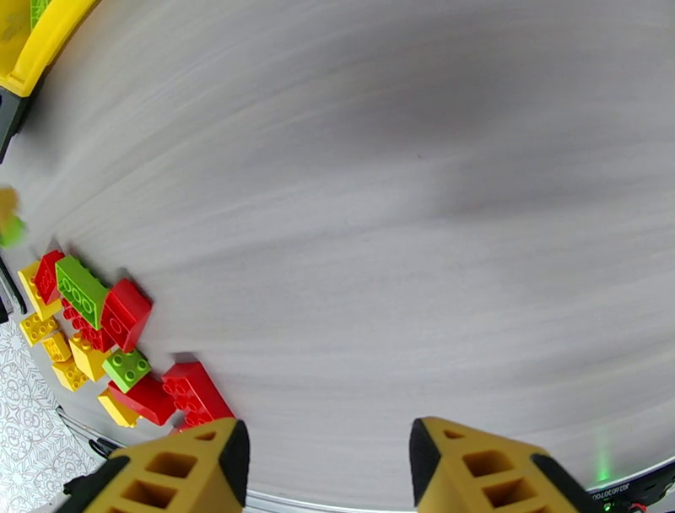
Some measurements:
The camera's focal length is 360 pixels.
**Question:** how far away is pixel <67, 213> from pixel <344, 311>
(A) 0.25 meters
(B) 0.98 meters
(C) 0.12 meters
(D) 0.49 meters
**Answer:** A

**Question:** How far are pixel <297, 48> and pixel <218, 368> from each other?
(A) 0.53 meters
(B) 0.13 meters
(C) 0.20 meters
(D) 0.33 meters
**Answer:** C

**Question:** Find which of pixel <297, 48> and pixel <344, 311> lies farther from the camera.
(A) pixel <344, 311>
(B) pixel <297, 48>
**Answer:** A

**Question:** Find the distance between pixel <462, 450> and the camera.
(A) 0.04 meters
(B) 0.07 meters
**Answer:** B

**Question:** Quick one: depth of pixel <72, 181>?
(A) 0.22 meters
(B) 0.30 meters
**Answer:** A

**Question:** Estimate the distance from the camera to pixel <611, 175>.
(A) 0.07 meters
(B) 0.04 meters
(C) 0.11 meters
**Answer:** C

**Question:** What's the z-distance of pixel <218, 368> from the camera?
(A) 0.23 meters
(B) 0.15 meters
**Answer:** A

